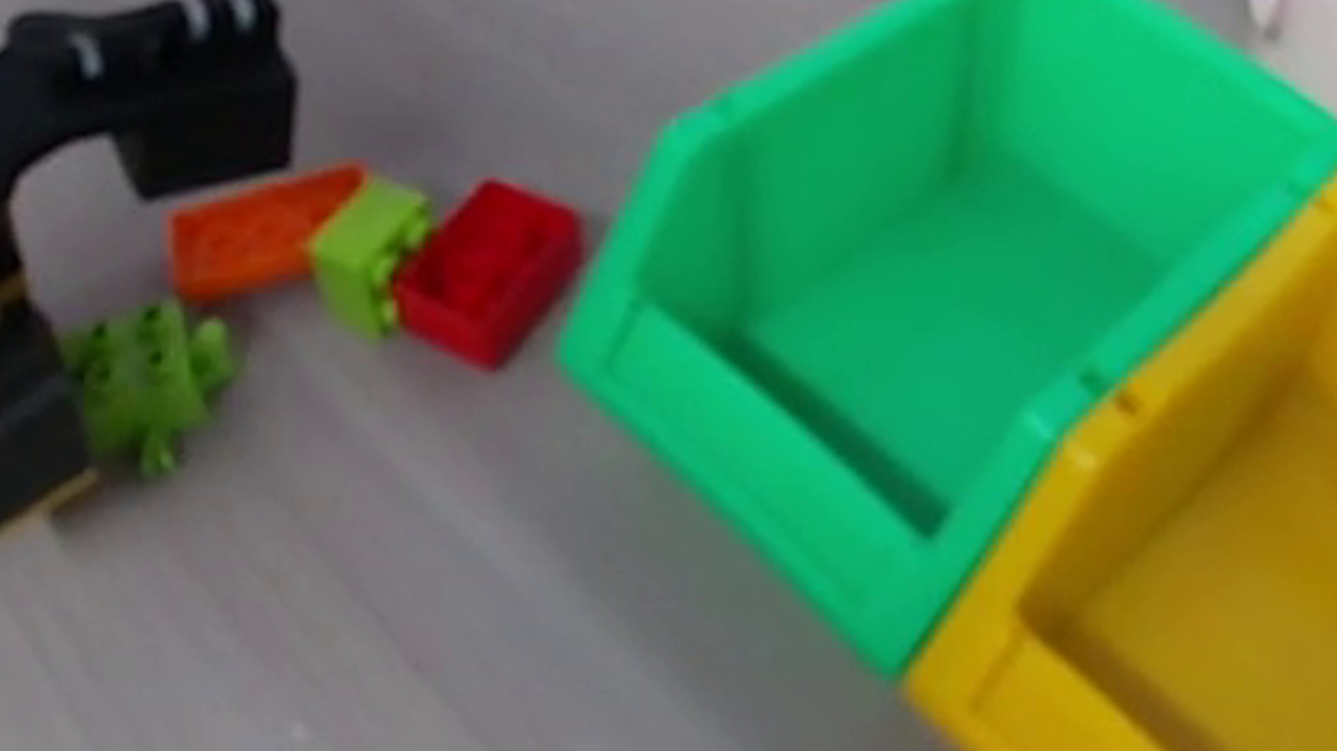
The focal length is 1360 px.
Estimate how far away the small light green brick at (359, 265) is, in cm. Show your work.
Physical span ≈ 4.2 cm
Edges: (341, 321), (387, 181)
Span in the image = √((387 − 341)² + (321 − 181)²) = 147 px
Depth = focal length × physical span / span in the image = 1360 × 4.2 / 147 = 38.9 cm
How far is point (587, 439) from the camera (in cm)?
35.9
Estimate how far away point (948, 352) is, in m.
0.360
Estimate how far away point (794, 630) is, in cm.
31.8
